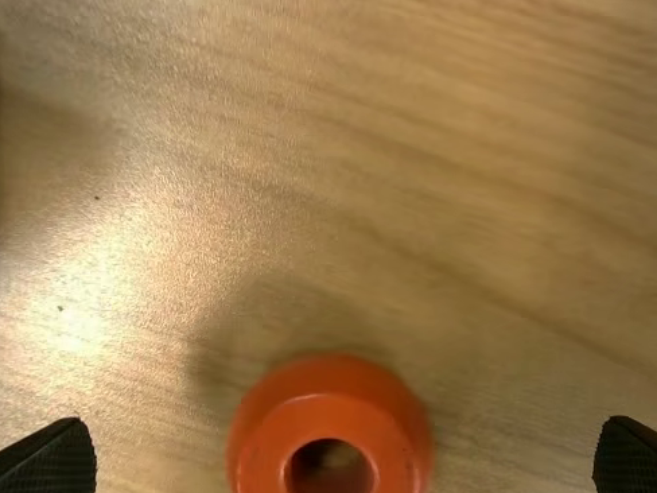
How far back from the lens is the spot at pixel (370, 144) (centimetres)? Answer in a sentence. From the viewpoint of this photo, the spot at pixel (370, 144) is 11.2 cm away.
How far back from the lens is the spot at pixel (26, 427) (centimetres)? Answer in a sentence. From the viewpoint of this photo, the spot at pixel (26, 427) is 12.4 cm away.
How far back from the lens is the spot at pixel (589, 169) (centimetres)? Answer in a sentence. From the viewpoint of this photo, the spot at pixel (589, 169) is 11.1 cm away.
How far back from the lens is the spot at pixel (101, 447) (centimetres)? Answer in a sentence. From the viewpoint of this photo, the spot at pixel (101, 447) is 12.4 cm away.
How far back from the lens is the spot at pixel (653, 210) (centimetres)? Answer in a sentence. From the viewpoint of this photo, the spot at pixel (653, 210) is 11.2 cm away.
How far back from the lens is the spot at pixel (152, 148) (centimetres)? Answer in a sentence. From the viewpoint of this photo, the spot at pixel (152, 148) is 11.3 cm away.
